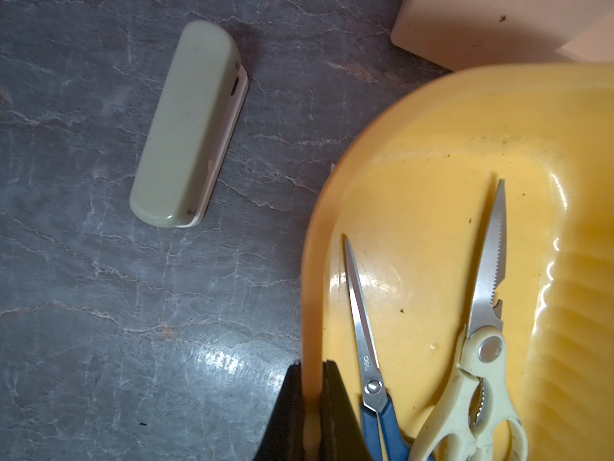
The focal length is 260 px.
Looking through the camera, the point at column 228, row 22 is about 174 mm away.
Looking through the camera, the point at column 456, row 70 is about 173 mm away.
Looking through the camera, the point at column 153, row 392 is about 174 mm away.
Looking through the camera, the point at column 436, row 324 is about 153 mm away.
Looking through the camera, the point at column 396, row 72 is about 178 mm away.
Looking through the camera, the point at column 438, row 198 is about 135 mm away.
